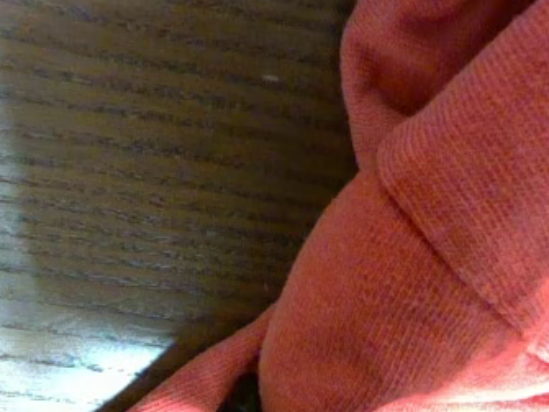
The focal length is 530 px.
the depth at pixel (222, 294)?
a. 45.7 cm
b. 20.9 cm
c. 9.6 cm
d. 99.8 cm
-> c
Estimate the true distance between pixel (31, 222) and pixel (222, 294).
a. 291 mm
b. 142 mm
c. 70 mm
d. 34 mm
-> d
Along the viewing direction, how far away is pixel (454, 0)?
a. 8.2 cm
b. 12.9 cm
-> a
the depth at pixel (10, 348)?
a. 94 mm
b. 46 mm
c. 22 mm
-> a
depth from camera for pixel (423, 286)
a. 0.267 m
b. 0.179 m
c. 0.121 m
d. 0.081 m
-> d
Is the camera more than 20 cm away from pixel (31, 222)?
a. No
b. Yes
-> a
